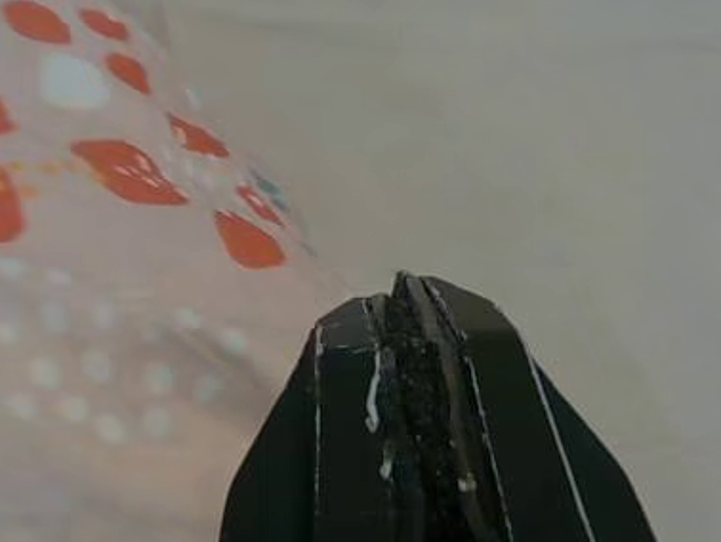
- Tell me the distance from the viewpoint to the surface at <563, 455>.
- The surface at <563, 455> has a depth from the camera of 69 mm.
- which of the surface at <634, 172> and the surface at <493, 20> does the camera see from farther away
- In terms of distance to the camera, between the surface at <634, 172> and the surface at <493, 20> the larger belongs to the surface at <493, 20>.
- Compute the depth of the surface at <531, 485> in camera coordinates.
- The surface at <531, 485> has a depth from the camera of 65 mm.
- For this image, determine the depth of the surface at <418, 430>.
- The distance between the lens and the surface at <418, 430> is 71 mm.
